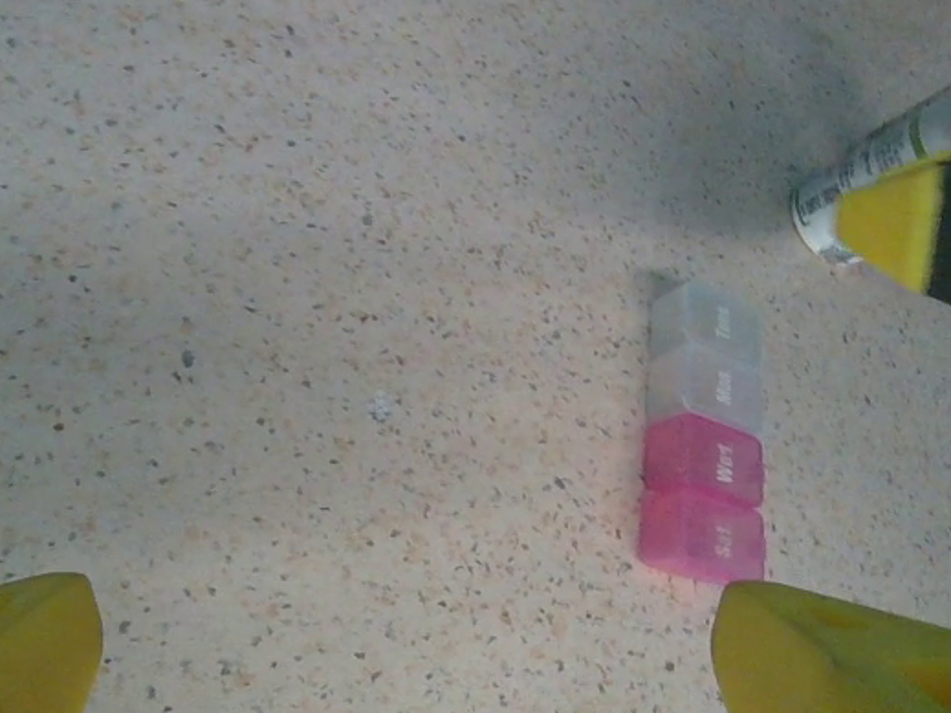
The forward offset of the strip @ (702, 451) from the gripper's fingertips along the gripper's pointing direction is 148 mm.
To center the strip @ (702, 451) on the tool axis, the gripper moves 108 mm right and 75 mm down.
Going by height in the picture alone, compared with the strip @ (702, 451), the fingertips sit lower.
